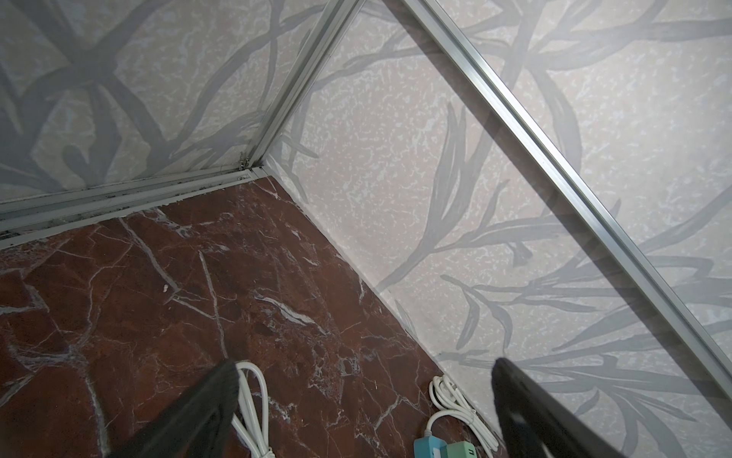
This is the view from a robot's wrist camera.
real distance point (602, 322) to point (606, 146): 11.6in
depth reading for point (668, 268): 16.0in
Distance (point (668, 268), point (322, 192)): 24.1in
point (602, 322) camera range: 18.3in
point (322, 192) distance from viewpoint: 22.3in
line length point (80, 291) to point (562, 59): 25.2in
